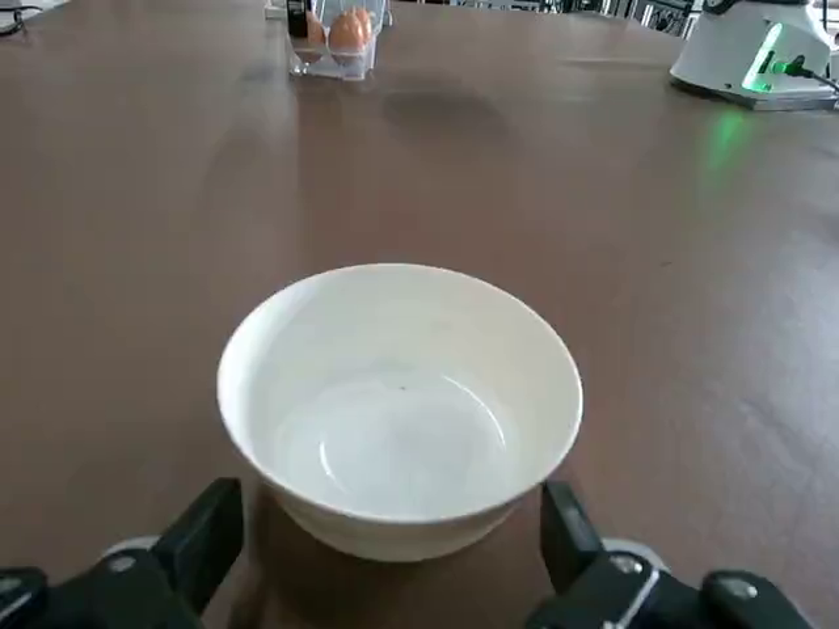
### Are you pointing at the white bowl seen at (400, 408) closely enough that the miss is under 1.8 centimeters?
yes

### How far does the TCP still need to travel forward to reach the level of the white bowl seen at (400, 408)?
5.8 centimeters

